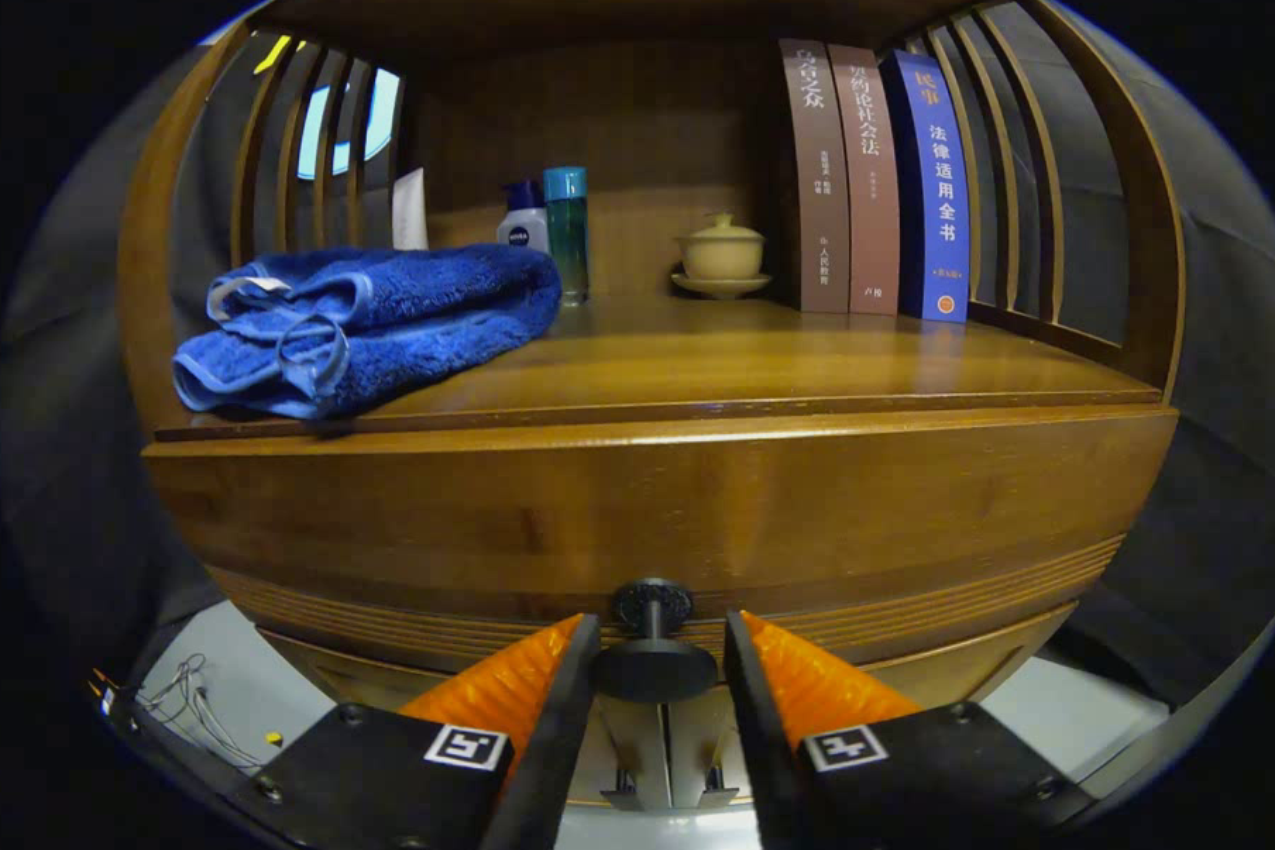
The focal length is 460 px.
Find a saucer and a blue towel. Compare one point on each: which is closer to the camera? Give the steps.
Saucer: pixel (721, 288), depth ≈ 34.7 cm
Blue towel: pixel (351, 323), depth ≈ 13.6 cm
Compare the depths: 13.6 < 34.7
Closer: blue towel
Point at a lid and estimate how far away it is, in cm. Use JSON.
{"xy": [564, 178], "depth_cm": 30.7}
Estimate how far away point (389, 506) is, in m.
0.121
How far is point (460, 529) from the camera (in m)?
0.124
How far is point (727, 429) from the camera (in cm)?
11.9
